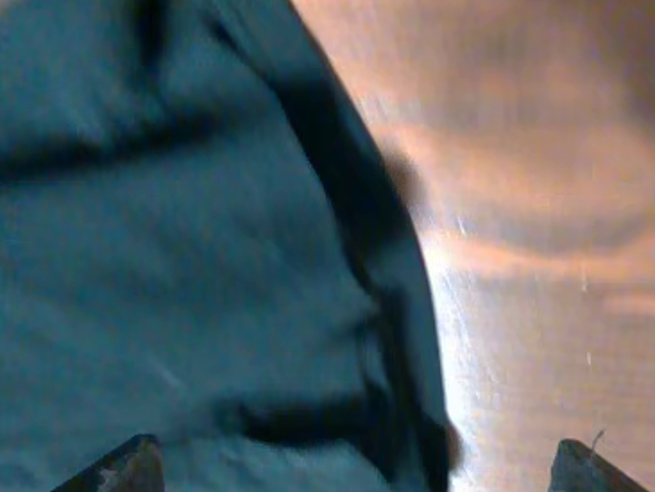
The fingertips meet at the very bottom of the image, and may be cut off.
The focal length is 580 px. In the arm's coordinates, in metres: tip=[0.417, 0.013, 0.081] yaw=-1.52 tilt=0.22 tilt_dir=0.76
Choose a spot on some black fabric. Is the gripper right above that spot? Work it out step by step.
Black fabric: at (106, 262)
Where the gripper would land: (400, 309)
Offset right in the picture ≈ -0.098 m
Offset up in the picture ≈ 0.011 m
Picture right, in the arm's axes = (cos(yaw), sin(yaw)) = (cos(-1.52), sin(-1.52)) = (0.051, -0.999)
Picture up, in the arm's axes = (-sin(yaw), cos(yaw)) = (0.999, 0.051)
Move = offset right · picture right + offset up · picture up = -0.098 · (0.051, -0.999) + 0.011 · (0.999, 0.051) = (0.006, 0.098) m
Target = tip + move = (0.417, 0.013) + (0.006, 0.098) = (0.423, 0.111) m
Distance to move = √(0.006² + 0.098²) = 0.098 m
Lined up (within 0.02 m)? 0.098 ≥ 0.02, so no
